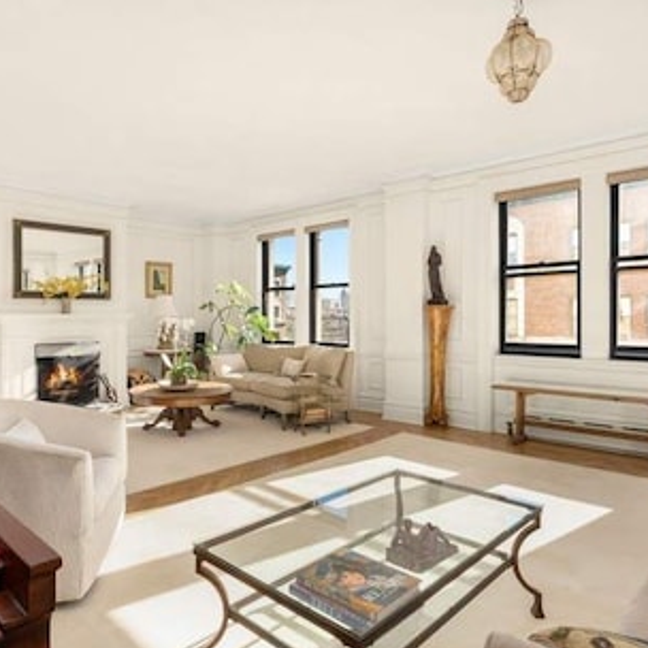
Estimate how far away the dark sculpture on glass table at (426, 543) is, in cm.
202.0
